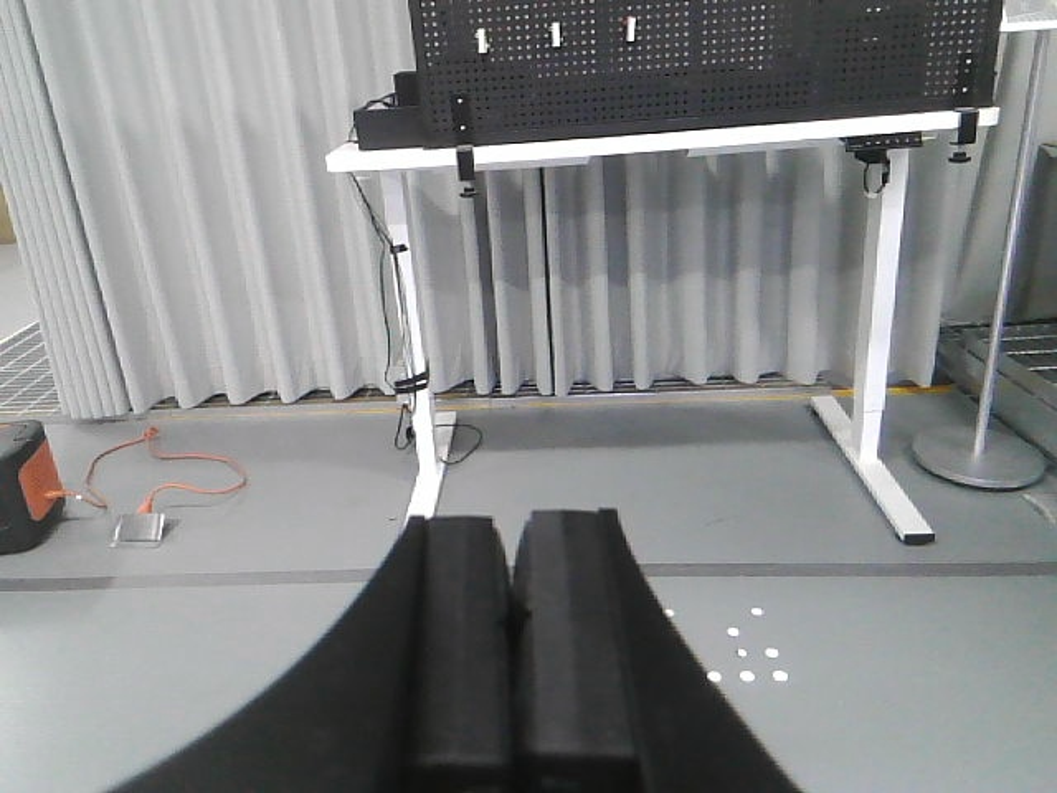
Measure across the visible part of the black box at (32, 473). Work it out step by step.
Actual span ≈ 29.3 cm
Endpoints: (32, 420), (32, 549)
Span in the image = 549 - 420 = 129 px
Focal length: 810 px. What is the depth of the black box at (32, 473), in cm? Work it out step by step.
Depth = focal length · actual span / span in the image = 810 · 29.3 / 129 = 184.0 cm
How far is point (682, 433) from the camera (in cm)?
217.7
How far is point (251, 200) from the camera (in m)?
2.250
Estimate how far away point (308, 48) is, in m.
2.140
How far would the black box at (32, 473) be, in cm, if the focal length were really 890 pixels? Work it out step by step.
Depth = focal length · actual span / span in the image = 890 · 29.3 / 129 = 202.1 cm
